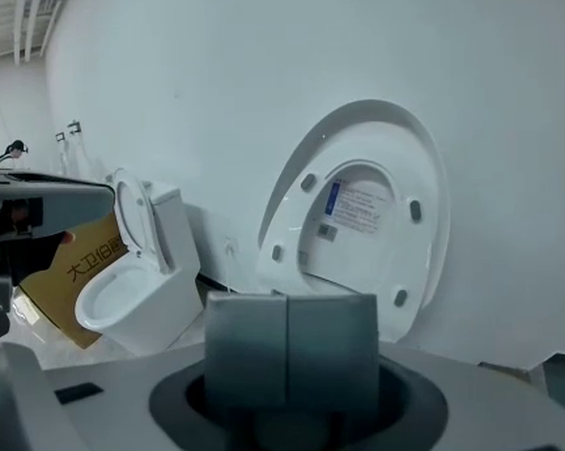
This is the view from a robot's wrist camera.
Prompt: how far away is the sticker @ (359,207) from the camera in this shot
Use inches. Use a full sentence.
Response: Measured from the camera, the sticker @ (359,207) is 16.8 inches away.

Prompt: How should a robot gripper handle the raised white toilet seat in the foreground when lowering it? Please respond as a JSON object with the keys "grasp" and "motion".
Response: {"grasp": "hold the outer rim of the seat gently", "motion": "swing it down slowly about its hinge without forcing it"}

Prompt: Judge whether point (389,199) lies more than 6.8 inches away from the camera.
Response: Yes.

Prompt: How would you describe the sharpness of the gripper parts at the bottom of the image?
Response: Blurred and out of focus

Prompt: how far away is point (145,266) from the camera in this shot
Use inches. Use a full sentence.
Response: In this image, the depth of point (145,266) is roughly 32.2 inches.

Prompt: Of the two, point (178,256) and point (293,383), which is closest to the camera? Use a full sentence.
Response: Out of point (178,256) and point (293,383), closest to the camera is point (293,383).

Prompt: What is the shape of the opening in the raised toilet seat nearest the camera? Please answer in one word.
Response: Oval

